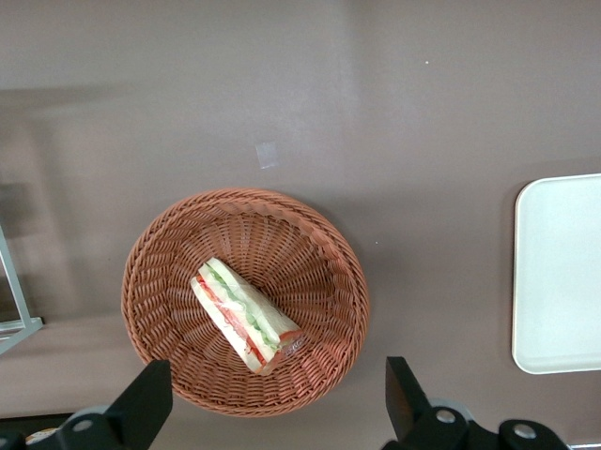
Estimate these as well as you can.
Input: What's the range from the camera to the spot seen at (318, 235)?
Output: 422 mm
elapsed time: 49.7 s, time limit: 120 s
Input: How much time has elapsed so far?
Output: 49.7 s
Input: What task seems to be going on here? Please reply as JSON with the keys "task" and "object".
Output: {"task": "possibly picking up or placing food with a gripper", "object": "sandwich"}
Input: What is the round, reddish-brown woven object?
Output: A wicker basket
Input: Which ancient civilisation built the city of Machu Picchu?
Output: Machu Picchu was built by the Inca.
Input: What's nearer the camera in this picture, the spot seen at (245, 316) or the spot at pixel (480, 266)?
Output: The spot seen at (245, 316)
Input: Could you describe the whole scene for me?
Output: A camera looks down at a plain grey-brown surface with a round woven basket near the middle, holding a wrapped sandwich. A pale rectangular tray is partly visible on the right, and a light-coloured frame pokes in on the left. Dark gripper parts show along the bottom edge.
